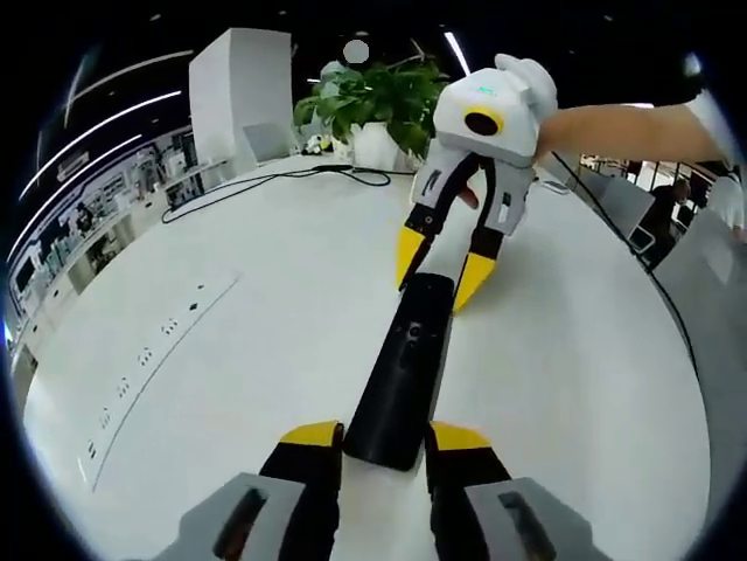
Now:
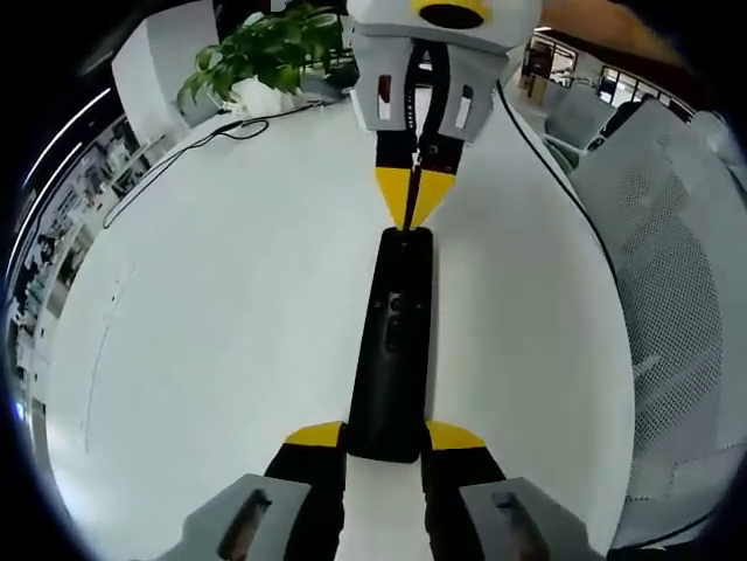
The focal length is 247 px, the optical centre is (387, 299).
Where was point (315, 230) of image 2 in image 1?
[528, 308]
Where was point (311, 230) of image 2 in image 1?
[524, 307]
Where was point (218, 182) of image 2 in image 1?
[361, 223]
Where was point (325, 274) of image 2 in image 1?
[556, 350]
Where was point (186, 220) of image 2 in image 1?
[325, 250]
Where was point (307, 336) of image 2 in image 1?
[562, 404]
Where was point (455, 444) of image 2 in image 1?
on the gripper
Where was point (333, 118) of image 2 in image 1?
hidden
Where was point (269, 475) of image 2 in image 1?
on the gripper
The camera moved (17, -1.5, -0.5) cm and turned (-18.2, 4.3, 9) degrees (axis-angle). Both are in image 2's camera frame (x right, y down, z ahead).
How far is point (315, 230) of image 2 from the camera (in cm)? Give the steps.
Same point in image 1: (528, 308)
Lens distortion: too large to triangulate
Estimated depth ≈ 20.2 cm
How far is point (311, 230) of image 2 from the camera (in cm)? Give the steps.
Same point in image 1: (524, 307)
Lens distortion: too large to triangulate
Estimated depth ≈ 20.2 cm
